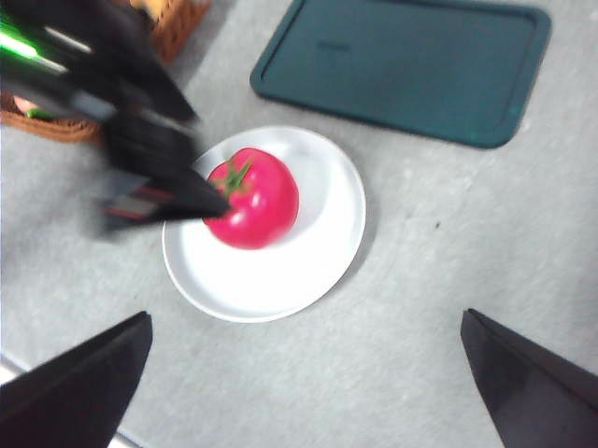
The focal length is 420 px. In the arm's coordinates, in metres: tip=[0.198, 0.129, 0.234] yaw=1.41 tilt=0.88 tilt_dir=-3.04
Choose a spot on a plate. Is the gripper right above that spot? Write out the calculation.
Plate: at (327, 243)
Going straight down, the gripper lands at: (392, 392)
Error right in the image ≈ -0.043 m
Error up in the image ≈ 0.117 m
Image right, in the arm's axes = (cos(yaw), sin(yaw)) = (cos(1.41), sin(1.41)) = (0.160, 0.987)
Image up, in the arm's axes = (-sin(yaw), cos(yaw)) = (-0.987, 0.160)
Move = error right × image right + error up × image up = -0.043 × (0.160, 0.987) + 0.117 × (-0.987, 0.160) = (-0.122, -0.024) m
Target = tip + move = (0.198, 0.129) + (-0.122, -0.024) = (0.076, 0.105) m
Distance to move = √((-0.122)² + (-0.024)²) = 0.124 m
Lined up (within 0.02 m)? 0.124 ≥ 0.02, so no
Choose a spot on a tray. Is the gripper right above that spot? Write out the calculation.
Tray: at (411, 65)
Going straight down, the gripper lands at: (392, 392)
Error right in the image ≈ 0.044 m
Error up in the image ≈ 0.293 m
Image right, in the arm's axes = (cos(yaw), sin(yaw)) = (cos(1.41), sin(1.41)) = (0.160, 0.987)
Image up, in the arm's axes = (-sin(yaw), cos(yaw)) = (-0.987, 0.160)
Move = error right × image right + error up × image up = 0.044 × (0.160, 0.987) + 0.293 × (-0.987, 0.160) = (-0.282, 0.090) m
Target = tip + move = (0.198, 0.129) + (-0.282, 0.090) = (-0.084, 0.219) m
Distance to move = √((-0.282)² + 0.090²) = 0.296 m
Lined up (within 0.02 m)? 0.296 ≥ 0.02, so no
